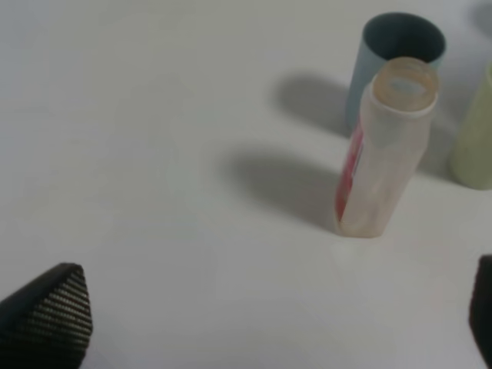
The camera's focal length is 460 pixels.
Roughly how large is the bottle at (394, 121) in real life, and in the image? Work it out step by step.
Actual span ≈ 14.6 cm
Edge pixels: (363, 237), (411, 59)
Span in pixels = √((411 - 363)² + (237 - 59)²) = 184 px
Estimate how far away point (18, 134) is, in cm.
44.3
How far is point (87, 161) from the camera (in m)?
0.43
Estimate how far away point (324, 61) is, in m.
0.53
